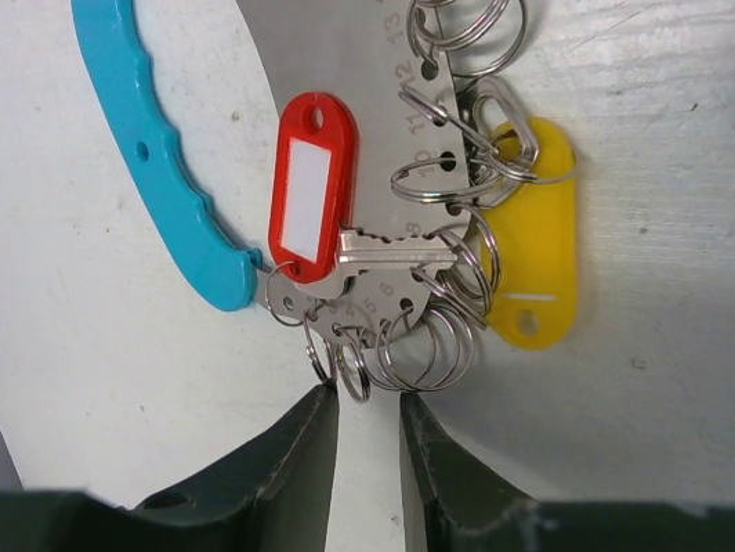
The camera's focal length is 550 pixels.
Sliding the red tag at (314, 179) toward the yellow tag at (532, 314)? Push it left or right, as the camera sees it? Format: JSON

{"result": "right"}

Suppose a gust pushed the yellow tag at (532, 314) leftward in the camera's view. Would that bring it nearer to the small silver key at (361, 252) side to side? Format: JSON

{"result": "yes"}

